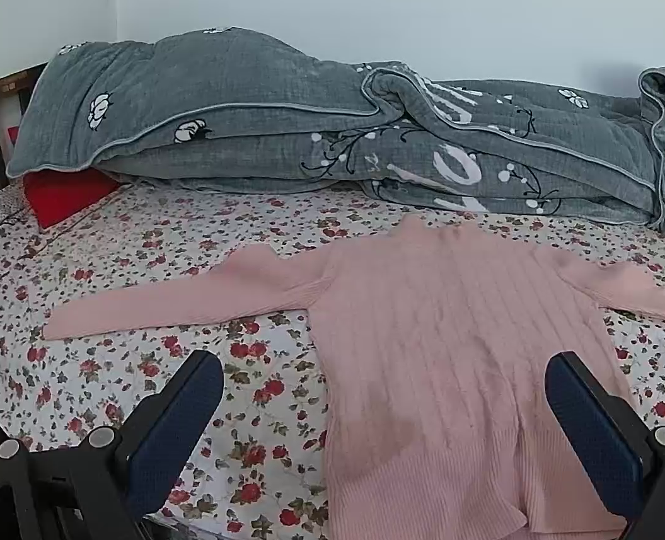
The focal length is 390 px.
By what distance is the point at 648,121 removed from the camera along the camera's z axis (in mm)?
594

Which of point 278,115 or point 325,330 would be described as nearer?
point 325,330

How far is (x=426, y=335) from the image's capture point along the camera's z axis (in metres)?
0.42

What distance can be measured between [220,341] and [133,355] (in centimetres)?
11.1

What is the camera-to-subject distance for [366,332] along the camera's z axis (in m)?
0.44

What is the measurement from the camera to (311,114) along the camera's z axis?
675 mm

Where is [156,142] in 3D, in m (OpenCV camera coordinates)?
(-0.350, -0.237, 0.672)

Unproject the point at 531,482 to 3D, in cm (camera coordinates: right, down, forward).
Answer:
(17.0, 19.7, 27.9)

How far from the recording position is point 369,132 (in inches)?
27.00

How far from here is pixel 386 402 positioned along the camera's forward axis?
0.36 meters

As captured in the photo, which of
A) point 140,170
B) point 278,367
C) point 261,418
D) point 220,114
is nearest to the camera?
point 261,418

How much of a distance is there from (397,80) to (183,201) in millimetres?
487

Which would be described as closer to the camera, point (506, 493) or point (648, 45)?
point (506, 493)

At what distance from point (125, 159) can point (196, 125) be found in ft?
0.65

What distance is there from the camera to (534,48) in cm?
77.8

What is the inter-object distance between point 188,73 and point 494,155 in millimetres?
621

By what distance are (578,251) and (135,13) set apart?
1.37 m

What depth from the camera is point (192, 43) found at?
71.1 centimetres

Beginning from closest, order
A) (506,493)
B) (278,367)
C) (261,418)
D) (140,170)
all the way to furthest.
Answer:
(506,493) → (261,418) → (278,367) → (140,170)

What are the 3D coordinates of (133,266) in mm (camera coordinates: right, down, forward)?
(-320, 0, 565)

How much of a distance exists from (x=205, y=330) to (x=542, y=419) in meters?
0.38

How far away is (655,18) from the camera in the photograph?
61.2cm

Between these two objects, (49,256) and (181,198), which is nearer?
(49,256)
